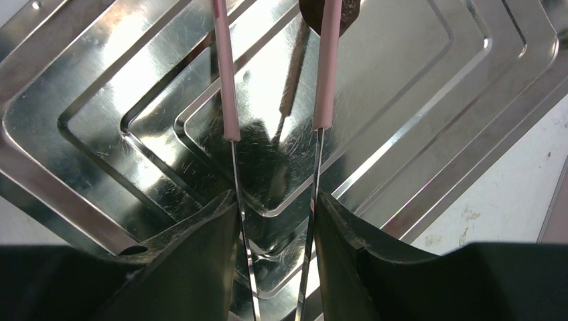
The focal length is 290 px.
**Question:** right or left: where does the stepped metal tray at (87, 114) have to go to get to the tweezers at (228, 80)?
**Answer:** Right.

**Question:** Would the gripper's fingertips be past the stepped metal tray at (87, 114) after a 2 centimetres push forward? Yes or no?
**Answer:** No.

